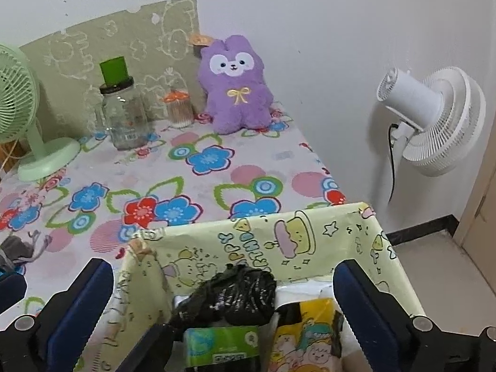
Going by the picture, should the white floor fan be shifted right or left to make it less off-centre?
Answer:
Left
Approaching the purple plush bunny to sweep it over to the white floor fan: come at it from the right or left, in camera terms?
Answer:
Left
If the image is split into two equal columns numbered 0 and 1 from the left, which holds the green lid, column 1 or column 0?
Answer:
Column 0
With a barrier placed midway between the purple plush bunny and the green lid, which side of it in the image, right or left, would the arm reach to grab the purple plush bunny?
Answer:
Right
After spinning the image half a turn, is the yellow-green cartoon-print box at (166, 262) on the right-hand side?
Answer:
Yes
